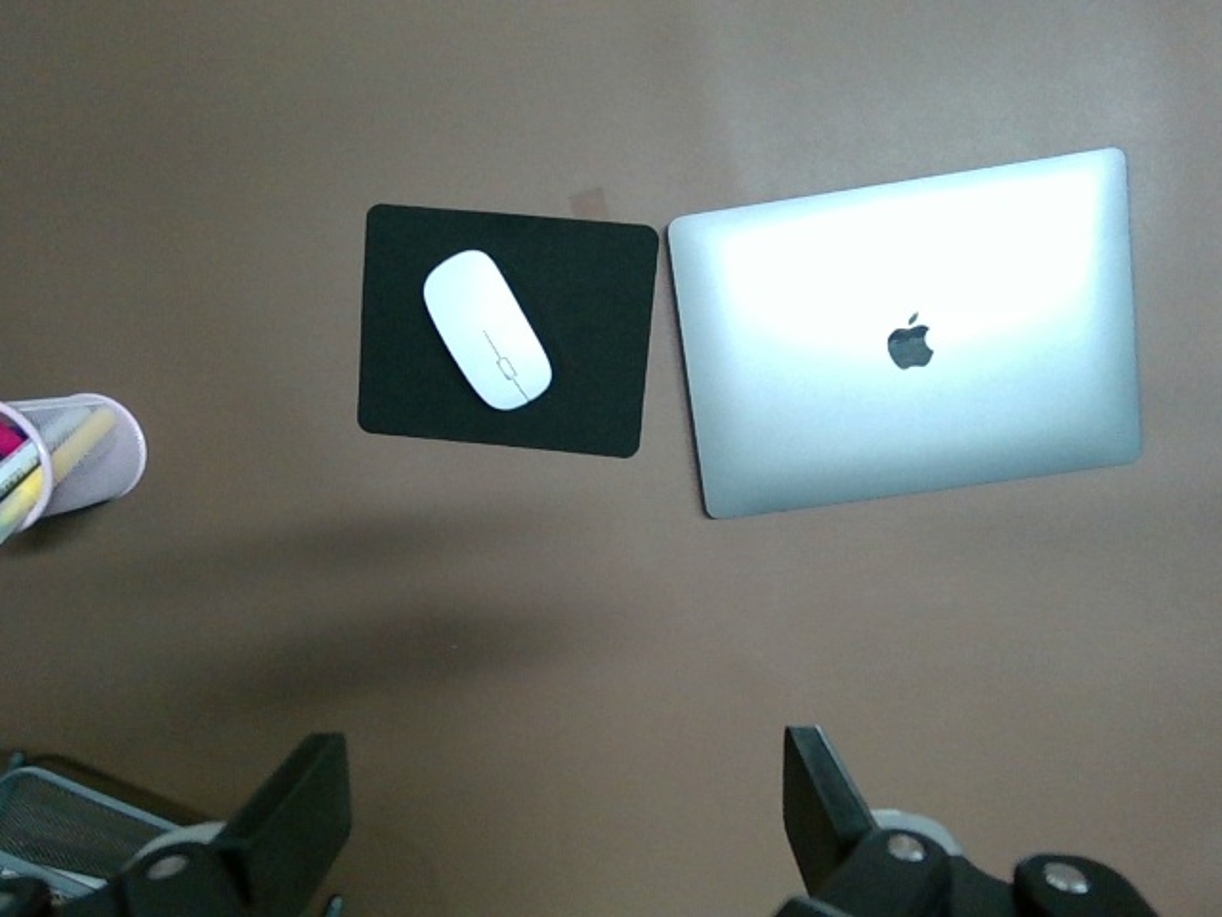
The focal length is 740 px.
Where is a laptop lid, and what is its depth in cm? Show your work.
Pixel: (927, 333)
Opposite edges: (687, 365), (1131, 304)
Size in pixels = √((1131 − 687)² + (365 − 304)²) = 448 px
Physical size ≈ 30.1 cm
Distance = focal length × physical size / size in pixels = 740 × 30.1 / 448 = 49.7 cm
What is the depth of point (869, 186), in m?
0.49
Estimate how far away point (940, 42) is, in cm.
48.2
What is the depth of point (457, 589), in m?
0.56
